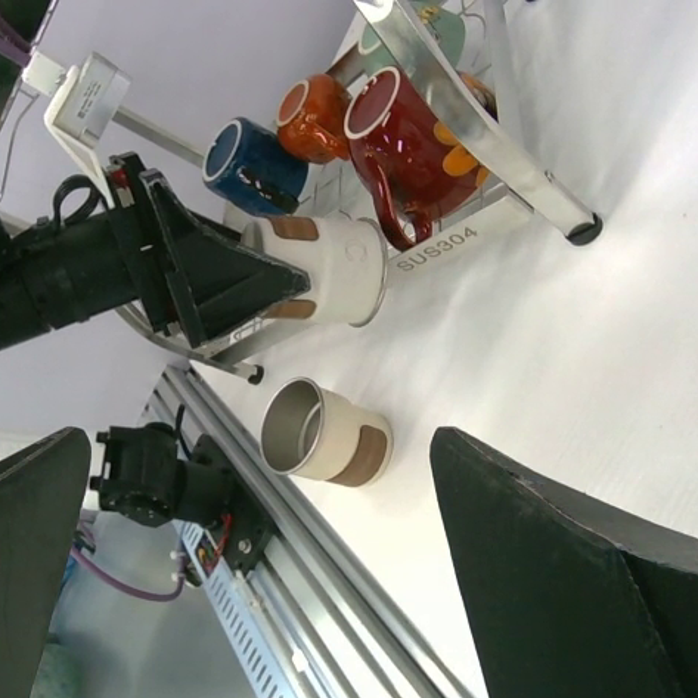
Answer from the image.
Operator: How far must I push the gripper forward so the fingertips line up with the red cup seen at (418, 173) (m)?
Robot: Estimated 0.279 metres.
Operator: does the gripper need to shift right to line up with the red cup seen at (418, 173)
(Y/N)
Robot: Y.
